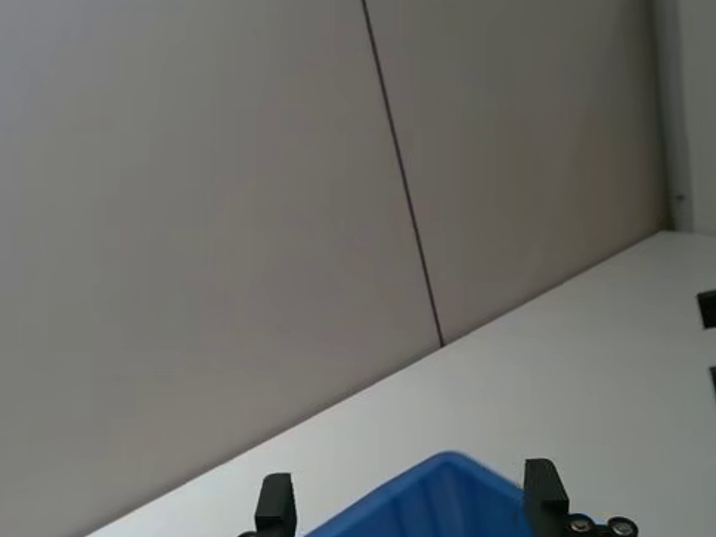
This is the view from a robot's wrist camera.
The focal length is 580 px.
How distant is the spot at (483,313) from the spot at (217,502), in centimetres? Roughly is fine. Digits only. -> 37
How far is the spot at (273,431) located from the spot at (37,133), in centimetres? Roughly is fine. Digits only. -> 33
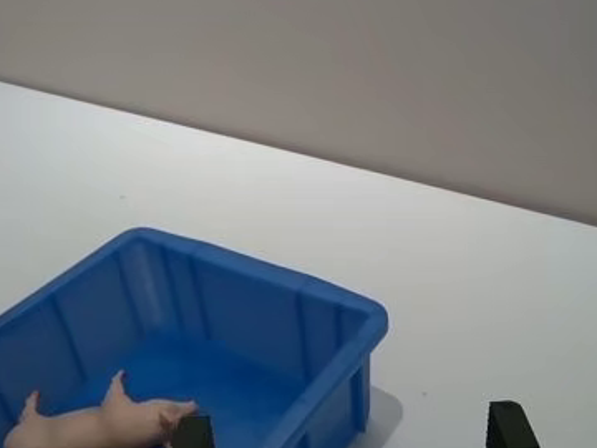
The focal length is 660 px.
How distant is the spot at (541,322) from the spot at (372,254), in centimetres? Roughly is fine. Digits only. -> 13
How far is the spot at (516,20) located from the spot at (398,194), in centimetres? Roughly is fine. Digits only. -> 17
